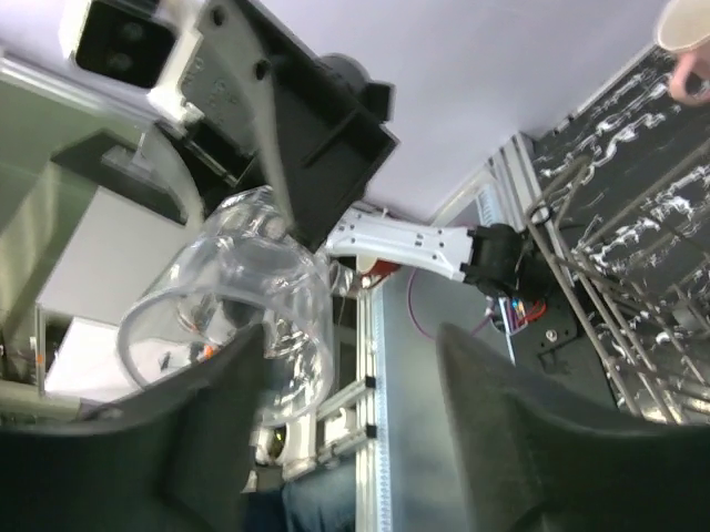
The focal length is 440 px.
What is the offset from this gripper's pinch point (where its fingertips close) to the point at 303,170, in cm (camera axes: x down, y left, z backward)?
(-5.8, 2.0, -1.7)

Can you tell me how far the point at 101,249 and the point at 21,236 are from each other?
135.1 centimetres

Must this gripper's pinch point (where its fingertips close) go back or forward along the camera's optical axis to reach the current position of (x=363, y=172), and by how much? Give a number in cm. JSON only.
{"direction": "forward", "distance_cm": 4.2}

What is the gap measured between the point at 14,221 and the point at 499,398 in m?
3.515

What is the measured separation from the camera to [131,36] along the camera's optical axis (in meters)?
0.212

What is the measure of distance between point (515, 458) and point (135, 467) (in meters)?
0.063

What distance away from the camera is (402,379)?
34.57 inches

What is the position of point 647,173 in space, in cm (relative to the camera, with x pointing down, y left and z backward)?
(-12.3, -36.2, -54.1)

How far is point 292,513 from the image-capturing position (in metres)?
1.090

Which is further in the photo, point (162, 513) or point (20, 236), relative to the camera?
point (20, 236)

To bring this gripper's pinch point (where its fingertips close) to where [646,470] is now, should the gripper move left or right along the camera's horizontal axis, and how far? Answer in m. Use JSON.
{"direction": "right", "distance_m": 0.034}

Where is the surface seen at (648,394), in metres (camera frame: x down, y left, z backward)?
(0.133, -0.311, -0.462)

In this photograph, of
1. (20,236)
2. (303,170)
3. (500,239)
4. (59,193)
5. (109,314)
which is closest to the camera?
(303,170)

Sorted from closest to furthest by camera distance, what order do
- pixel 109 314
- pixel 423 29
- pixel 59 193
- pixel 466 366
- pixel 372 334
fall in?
pixel 466 366 → pixel 423 29 → pixel 372 334 → pixel 109 314 → pixel 59 193

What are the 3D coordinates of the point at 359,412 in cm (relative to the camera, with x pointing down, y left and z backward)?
(31.8, -0.1, -97.1)

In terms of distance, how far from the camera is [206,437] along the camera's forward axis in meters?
0.088

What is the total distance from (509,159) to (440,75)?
7.83 inches

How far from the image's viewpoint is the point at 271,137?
0.167 m

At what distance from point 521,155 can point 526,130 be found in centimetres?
6.1

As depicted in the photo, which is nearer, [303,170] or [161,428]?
[161,428]

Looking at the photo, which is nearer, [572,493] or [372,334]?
[572,493]

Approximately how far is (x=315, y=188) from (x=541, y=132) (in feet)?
2.327

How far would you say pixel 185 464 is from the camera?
78 mm

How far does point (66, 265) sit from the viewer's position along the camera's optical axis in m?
1.988

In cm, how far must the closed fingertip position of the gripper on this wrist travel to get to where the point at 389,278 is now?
90.4

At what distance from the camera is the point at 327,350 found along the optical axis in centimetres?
14.3

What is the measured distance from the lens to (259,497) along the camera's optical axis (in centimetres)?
110.3
